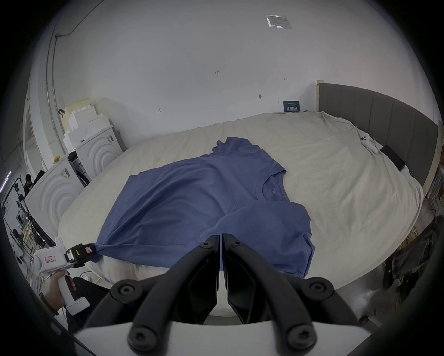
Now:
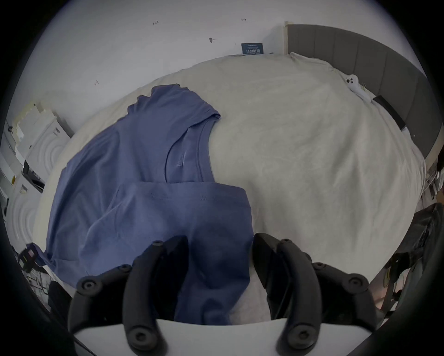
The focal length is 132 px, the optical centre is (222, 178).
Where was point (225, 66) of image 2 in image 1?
[275, 127]
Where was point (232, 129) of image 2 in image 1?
[293, 180]
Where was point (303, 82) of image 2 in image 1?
[330, 146]
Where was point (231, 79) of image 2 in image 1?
[284, 142]
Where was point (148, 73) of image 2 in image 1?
[207, 116]
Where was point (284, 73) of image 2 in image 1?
[318, 138]
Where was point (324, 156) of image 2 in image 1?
[337, 194]
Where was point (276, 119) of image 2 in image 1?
[314, 175]
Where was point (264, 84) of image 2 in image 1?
[306, 150]
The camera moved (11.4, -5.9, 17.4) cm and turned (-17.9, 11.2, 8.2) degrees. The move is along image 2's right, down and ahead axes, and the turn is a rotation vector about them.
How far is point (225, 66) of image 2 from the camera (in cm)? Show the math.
Match in image 1: (275, 127)
Lens distortion: too large to triangulate
Depth by eye ≈ 44.3 cm
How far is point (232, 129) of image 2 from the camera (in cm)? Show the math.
Match in image 1: (293, 180)
Lens distortion: too large to triangulate
Depth by eye ≈ 19.0 cm
